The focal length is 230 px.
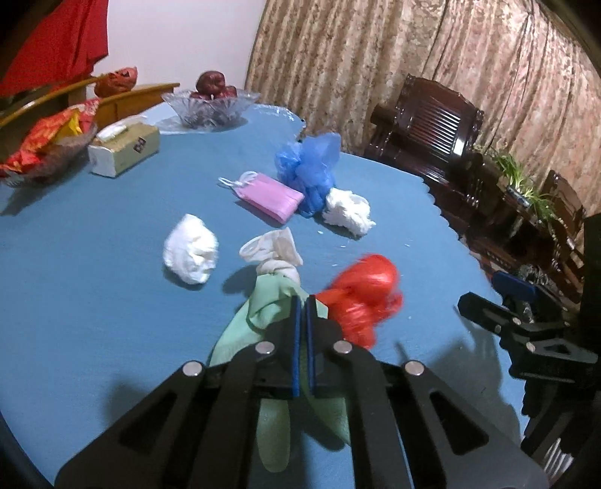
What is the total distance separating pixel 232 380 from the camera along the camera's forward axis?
0.06m

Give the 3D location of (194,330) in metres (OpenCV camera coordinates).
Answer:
(-0.080, 0.061, 0.150)

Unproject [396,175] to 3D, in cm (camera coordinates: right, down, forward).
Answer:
(20.6, -15.6, 45.7)

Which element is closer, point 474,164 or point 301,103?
point 474,164

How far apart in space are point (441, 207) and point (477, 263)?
1.06 meters

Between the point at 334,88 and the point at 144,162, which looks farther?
the point at 334,88

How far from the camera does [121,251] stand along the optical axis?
7.12 inches

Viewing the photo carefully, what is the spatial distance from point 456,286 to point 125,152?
52.1 cm

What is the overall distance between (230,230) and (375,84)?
2.10 metres

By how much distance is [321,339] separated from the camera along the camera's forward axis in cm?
8.6

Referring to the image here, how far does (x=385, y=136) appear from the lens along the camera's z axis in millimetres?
1192

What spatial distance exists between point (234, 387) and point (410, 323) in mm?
185

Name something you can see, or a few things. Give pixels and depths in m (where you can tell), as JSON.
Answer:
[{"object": "pink mask pack", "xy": [271, 198], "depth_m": 0.254}, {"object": "red plastic bag", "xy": [366, 293], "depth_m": 0.161}, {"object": "white crumpled tissue", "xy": [190, 254], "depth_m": 0.158}, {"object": "tissue box", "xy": [124, 151], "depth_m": 0.260}, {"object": "glass fruit bowl", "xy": [210, 105]}, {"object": "blue plastic bag", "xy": [310, 169], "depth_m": 0.262}]

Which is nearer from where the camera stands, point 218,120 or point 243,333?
point 243,333

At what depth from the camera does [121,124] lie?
255 mm

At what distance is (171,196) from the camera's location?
0.851ft

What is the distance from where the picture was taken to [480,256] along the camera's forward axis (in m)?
1.33

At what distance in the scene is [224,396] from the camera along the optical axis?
0.173 ft
